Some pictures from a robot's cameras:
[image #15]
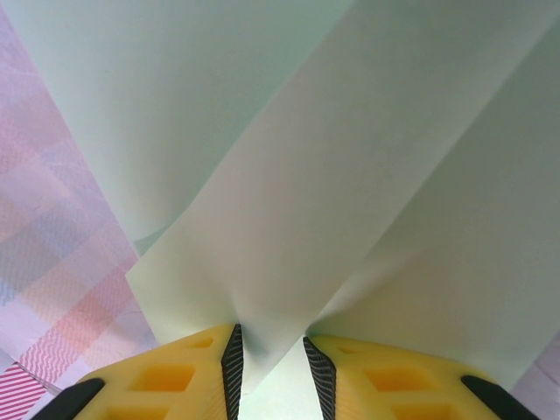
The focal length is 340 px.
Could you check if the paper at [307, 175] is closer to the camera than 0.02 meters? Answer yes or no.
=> No.
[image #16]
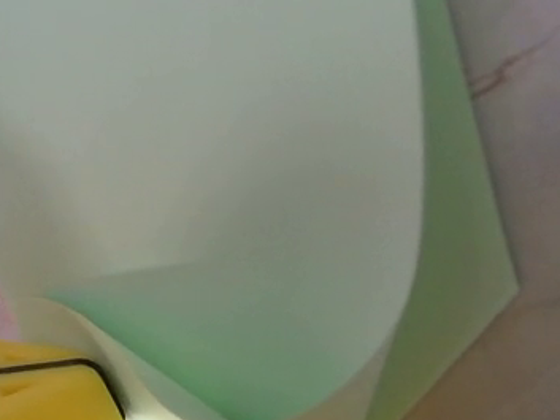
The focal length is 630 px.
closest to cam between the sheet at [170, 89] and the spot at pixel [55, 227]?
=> The sheet at [170, 89].
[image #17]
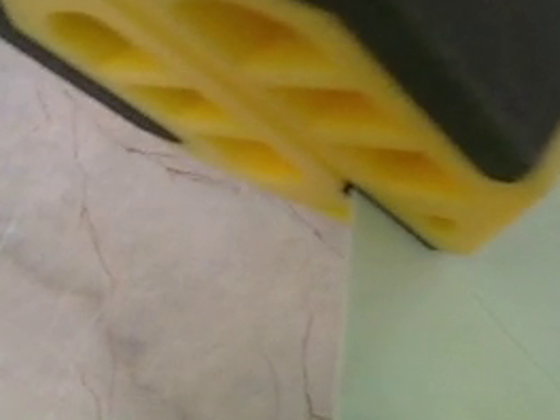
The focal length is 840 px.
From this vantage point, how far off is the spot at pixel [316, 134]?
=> 0.076 meters.
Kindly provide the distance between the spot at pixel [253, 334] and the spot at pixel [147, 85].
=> 0.064 meters.
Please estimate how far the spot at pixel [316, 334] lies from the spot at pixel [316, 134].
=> 0.067 meters.
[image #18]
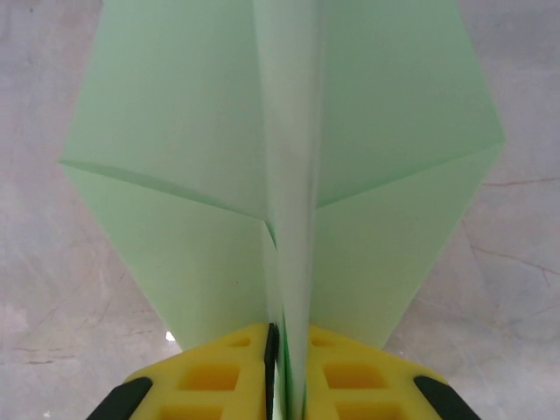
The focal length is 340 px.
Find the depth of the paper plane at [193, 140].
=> 0.081 meters.
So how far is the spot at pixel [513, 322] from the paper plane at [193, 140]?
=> 0.091 meters.
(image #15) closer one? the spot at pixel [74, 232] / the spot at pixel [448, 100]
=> The spot at pixel [448, 100].
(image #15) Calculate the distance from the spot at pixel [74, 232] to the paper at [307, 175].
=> 0.085 meters.
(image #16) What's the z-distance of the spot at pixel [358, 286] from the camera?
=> 0.061 meters.
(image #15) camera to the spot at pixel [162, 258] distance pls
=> 0.089 meters.
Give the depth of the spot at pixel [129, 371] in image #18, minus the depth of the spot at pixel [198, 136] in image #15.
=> 0.047 meters.
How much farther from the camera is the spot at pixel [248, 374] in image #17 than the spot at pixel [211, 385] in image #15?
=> 0.073 meters.
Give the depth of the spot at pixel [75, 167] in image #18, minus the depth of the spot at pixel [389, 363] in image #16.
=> 0.025 meters.
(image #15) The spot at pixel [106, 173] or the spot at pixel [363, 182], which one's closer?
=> The spot at pixel [363, 182].
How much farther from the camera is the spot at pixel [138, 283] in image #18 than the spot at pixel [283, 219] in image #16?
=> 0.031 meters.
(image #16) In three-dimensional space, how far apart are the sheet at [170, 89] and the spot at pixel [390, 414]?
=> 0.042 meters.
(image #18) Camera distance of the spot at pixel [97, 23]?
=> 0.082 meters.
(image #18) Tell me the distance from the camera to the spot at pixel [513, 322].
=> 0.086 meters.
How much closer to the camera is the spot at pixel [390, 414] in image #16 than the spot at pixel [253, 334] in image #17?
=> 0.071 meters.
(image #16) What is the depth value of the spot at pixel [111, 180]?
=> 0.078 meters.
